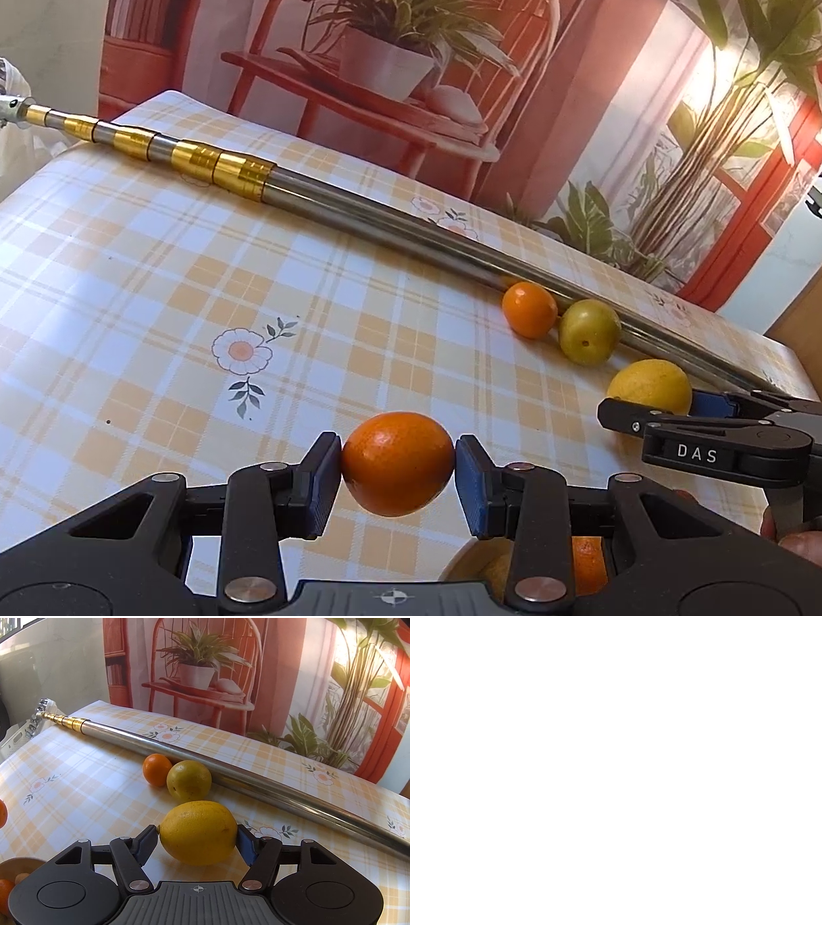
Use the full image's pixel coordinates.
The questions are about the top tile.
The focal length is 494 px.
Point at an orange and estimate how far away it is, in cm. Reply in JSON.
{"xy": [398, 464], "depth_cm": 13.0}
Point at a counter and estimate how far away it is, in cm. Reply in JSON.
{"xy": [108, 311], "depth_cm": 23.1}
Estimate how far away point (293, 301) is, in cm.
28.6
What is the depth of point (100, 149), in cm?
32.5
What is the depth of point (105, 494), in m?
0.169
